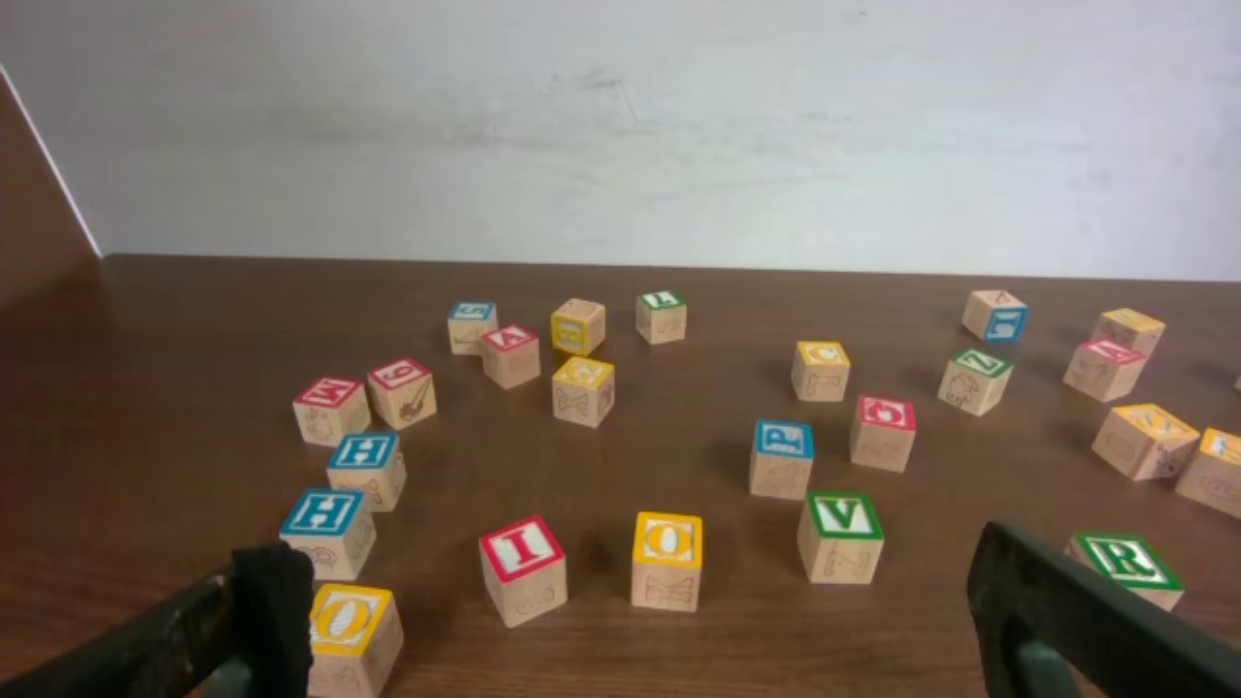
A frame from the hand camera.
On which side should I place a label so it sits over the red-faced cube at (330, 408), left or right?
Left
Suppose the yellow block at (669, 532) stays put and the red-faced cube at (330, 408) is blown away from it. Would the red-faced cube at (330, 408) drift to the right in the photo?
No
